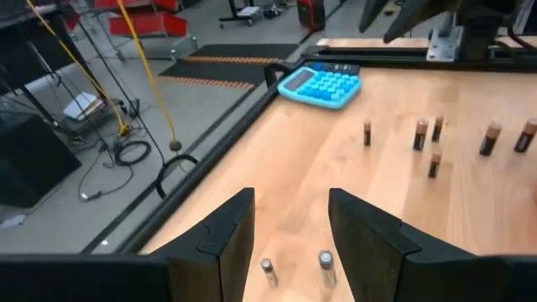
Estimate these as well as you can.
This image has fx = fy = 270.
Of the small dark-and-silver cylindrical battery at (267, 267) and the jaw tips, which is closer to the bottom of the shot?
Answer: The small dark-and-silver cylindrical battery at (267, 267).
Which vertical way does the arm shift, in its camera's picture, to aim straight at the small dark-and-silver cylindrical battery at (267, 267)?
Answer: down
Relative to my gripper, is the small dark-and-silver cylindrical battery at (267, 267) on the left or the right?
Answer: left
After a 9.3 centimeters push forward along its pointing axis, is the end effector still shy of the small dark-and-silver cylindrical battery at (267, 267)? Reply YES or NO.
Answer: YES.
